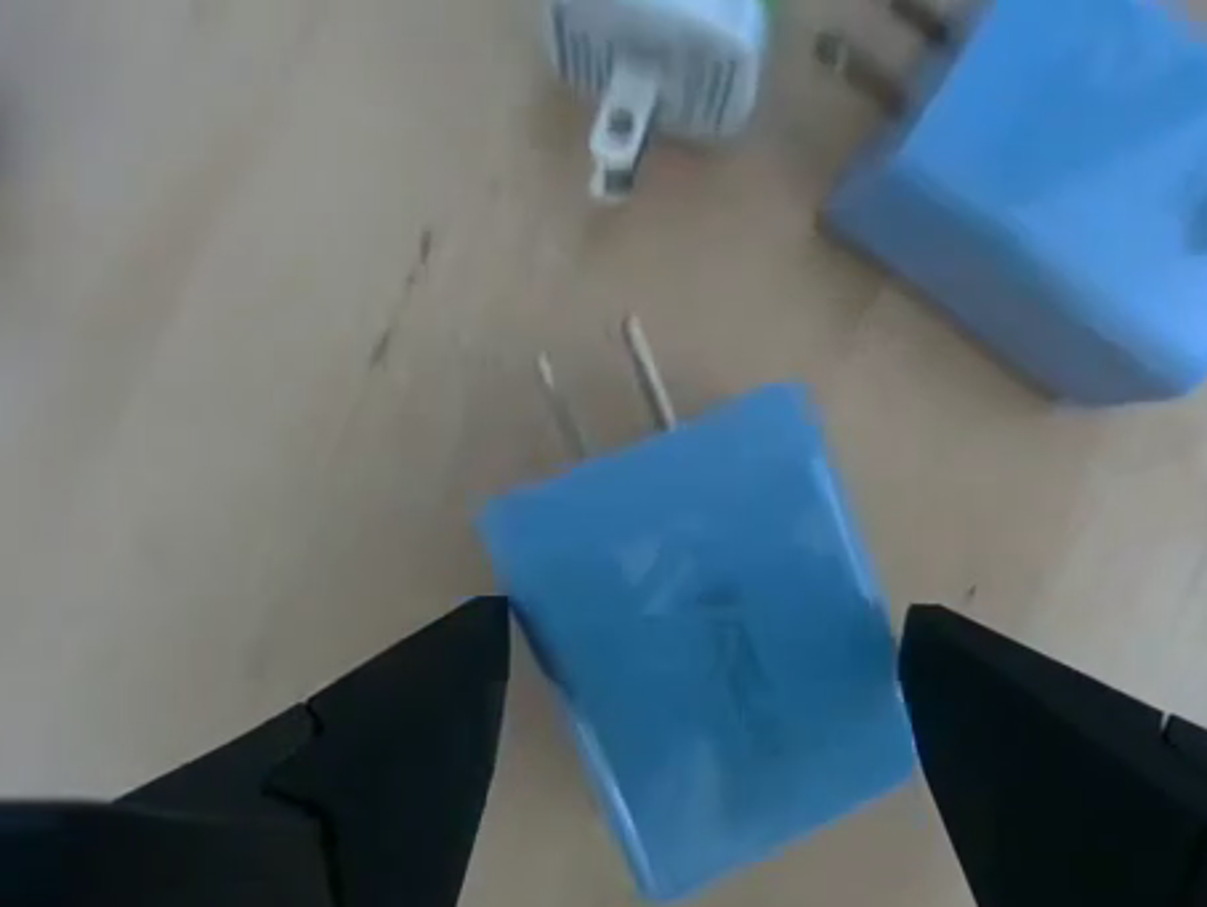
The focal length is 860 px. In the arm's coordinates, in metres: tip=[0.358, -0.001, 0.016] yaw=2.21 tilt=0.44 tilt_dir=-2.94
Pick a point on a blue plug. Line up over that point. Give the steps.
Blue plug: pixel (700, 631)
Where the gripper would land: (701, 638)
Offset right in the image ~ -0.002 m
Offset up in the image ~ 0.003 m
Image right, in the arm's axes = (cos(yaw), sin(yaw)) = (cos(2.21), sin(2.21)) = (-0.597, 0.803)
Image up, in the arm's axes = (-sin(yaw), cos(yaw)) = (-0.803, -0.597)
Move = offset right * image right + offset up * image up = -0.002 * (-0.597, 0.803) + 0.003 * (-0.803, -0.597) = (-0.001, -0.003) m
New position = tip + move = (0.358, -0.001) + (-0.001, -0.003) = (0.357, -0.004) m
Length of the move = sqrt((-0.001)**2 + (-0.003)**2) = 0.003 m
Lined up before the move (within 0.02 m)? 0.003 < 0.02, so yes
